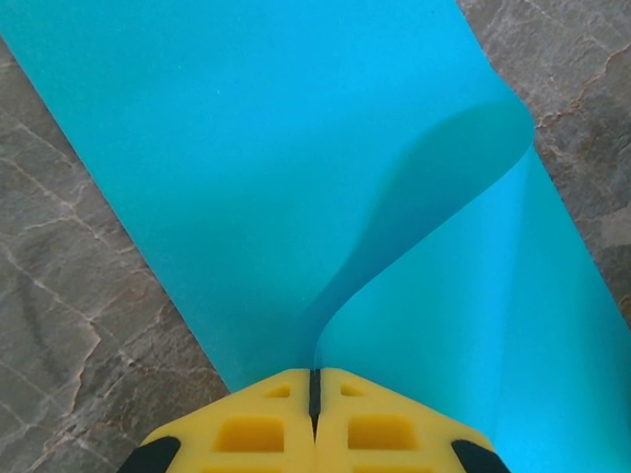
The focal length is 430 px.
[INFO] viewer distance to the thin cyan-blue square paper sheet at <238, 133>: 9 centimeters
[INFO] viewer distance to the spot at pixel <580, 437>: 11 centimeters
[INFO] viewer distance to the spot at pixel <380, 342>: 10 centimeters
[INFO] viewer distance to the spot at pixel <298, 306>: 10 centimeters
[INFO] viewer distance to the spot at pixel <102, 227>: 9 centimeters
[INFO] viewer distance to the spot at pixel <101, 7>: 9 centimeters
